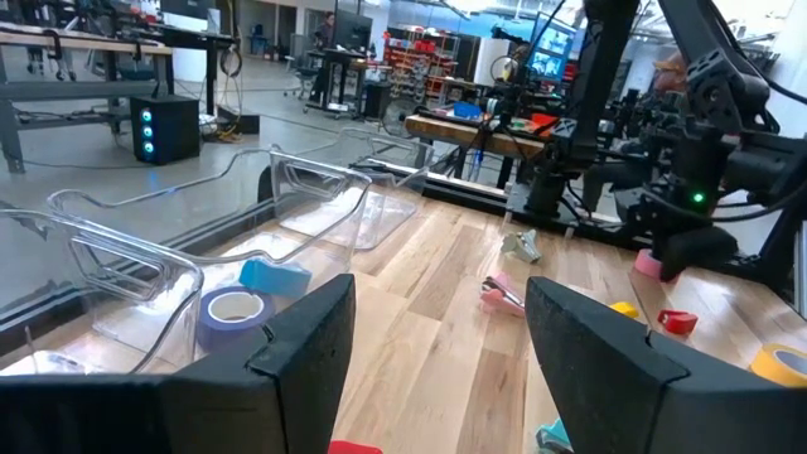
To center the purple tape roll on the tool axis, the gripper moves 0.151 m to the left and 0.120 m down.
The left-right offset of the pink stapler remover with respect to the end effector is 0.093 m to the right.
